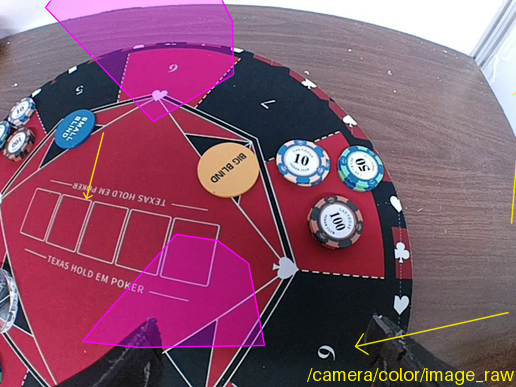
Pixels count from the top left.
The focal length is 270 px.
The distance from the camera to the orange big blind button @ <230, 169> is 21 centimetres.
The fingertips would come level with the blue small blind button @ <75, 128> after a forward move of 17 centimetres.
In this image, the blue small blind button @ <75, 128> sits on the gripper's left.
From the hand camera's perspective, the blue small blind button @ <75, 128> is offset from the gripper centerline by 5 centimetres up.
